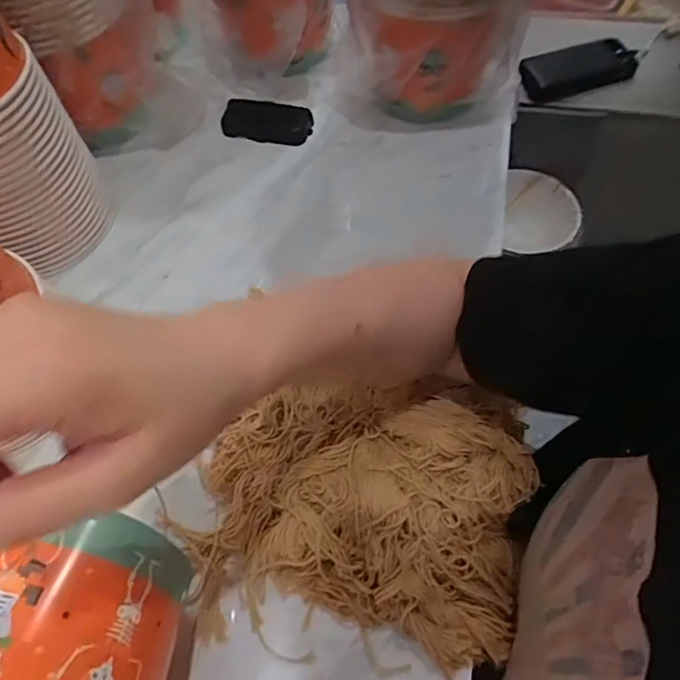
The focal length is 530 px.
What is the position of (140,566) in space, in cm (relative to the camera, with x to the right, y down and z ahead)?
(-11.5, 13.1, 30.8)

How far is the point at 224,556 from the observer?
15.96 inches

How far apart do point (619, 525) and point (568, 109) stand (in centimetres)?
64.3

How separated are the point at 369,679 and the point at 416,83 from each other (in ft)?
2.60

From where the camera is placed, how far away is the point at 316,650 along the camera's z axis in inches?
14.88

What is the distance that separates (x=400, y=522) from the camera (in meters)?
0.37

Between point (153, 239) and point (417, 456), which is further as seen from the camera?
point (153, 239)

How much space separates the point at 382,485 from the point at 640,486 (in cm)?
16.8

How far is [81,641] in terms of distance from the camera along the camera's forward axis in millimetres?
267

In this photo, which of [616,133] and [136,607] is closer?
[136,607]

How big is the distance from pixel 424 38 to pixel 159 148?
1.221ft

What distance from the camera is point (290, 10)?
0.58 metres

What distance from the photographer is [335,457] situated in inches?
15.54

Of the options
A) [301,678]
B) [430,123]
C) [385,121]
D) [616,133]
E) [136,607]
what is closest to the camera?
[136,607]

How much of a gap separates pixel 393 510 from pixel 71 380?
27.2 cm

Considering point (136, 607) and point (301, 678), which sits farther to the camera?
point (301, 678)

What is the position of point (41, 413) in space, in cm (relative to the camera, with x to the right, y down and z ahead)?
(-8.6, 2.1, 15.4)

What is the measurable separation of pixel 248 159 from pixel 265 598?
0.46 meters

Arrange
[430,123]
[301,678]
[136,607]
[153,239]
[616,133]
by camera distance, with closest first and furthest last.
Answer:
1. [136,607]
2. [301,678]
3. [153,239]
4. [430,123]
5. [616,133]

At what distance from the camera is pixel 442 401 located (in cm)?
43.2

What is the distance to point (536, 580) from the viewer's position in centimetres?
33.7

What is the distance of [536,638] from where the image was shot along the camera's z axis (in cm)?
31.8

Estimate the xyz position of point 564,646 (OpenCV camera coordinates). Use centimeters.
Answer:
(12.5, 17.0, 29.6)
